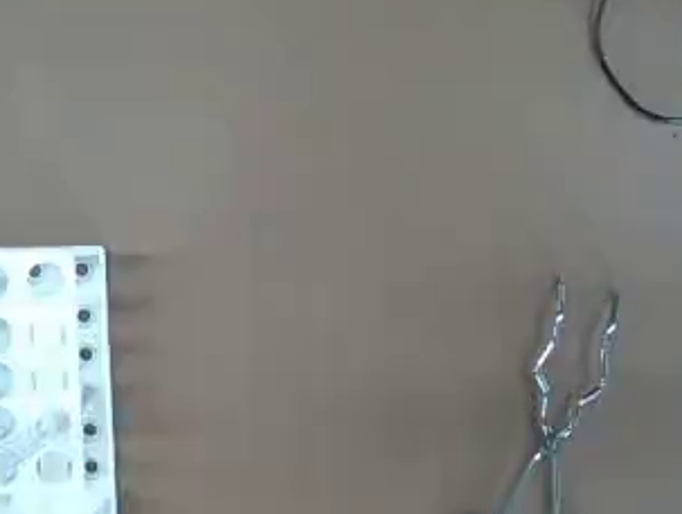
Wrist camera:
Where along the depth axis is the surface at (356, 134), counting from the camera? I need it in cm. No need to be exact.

62

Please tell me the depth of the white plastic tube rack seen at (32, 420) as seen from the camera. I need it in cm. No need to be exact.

53

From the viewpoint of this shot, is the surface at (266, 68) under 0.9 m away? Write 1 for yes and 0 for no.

1

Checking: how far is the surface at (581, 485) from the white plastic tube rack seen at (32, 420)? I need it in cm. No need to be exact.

39

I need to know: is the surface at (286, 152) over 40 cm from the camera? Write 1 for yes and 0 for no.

1

